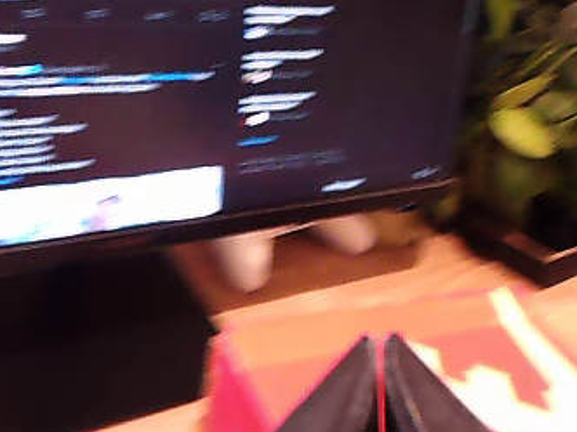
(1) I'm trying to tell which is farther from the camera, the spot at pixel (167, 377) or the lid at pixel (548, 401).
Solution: From the camera's viewpoint, the farther of the spot at pixel (167, 377) and the lid at pixel (548, 401) is the spot at pixel (167, 377).
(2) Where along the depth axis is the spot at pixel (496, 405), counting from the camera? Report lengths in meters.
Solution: The spot at pixel (496, 405) appears at a camera distance of 0.428 m.
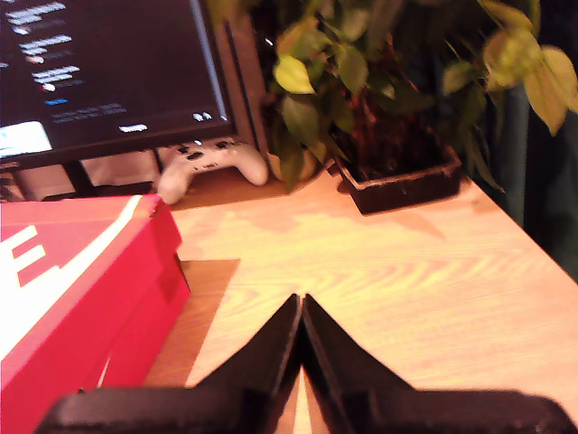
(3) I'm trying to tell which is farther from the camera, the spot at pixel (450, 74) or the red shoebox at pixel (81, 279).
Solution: From the camera's viewpoint, the farther of the spot at pixel (450, 74) and the red shoebox at pixel (81, 279) is the spot at pixel (450, 74).
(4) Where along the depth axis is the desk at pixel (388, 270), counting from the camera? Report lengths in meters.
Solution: The desk at pixel (388, 270) appears at a camera distance of 0.388 m.
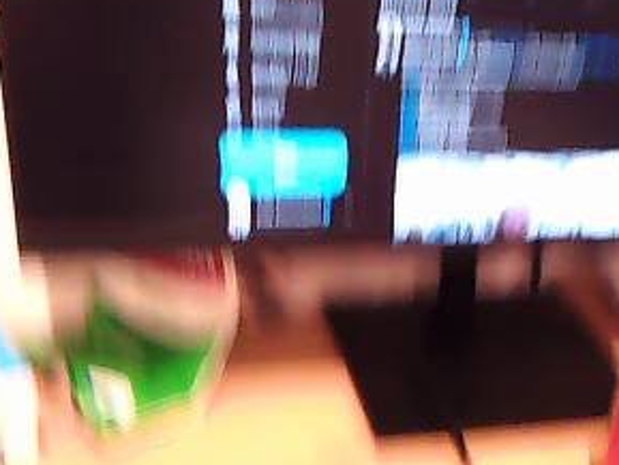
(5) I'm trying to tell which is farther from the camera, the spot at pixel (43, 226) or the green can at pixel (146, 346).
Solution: From the camera's viewpoint, the farther of the spot at pixel (43, 226) and the green can at pixel (146, 346) is the green can at pixel (146, 346).
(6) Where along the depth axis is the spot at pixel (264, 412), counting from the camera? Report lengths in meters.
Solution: The spot at pixel (264, 412) appears at a camera distance of 0.581 m.
